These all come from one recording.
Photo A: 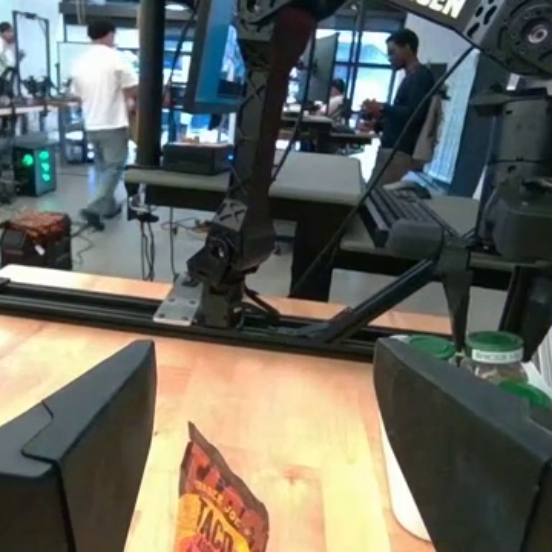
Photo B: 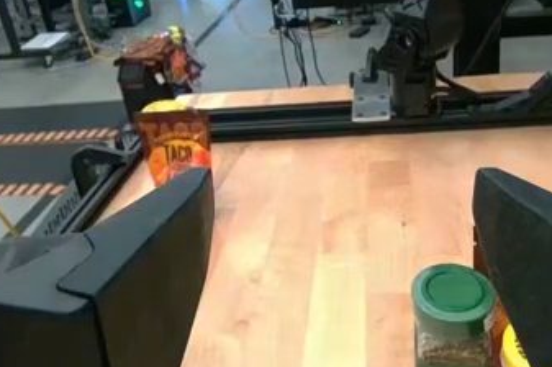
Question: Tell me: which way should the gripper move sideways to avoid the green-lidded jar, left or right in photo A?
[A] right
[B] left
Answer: B

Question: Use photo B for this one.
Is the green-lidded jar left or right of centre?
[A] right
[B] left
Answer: A

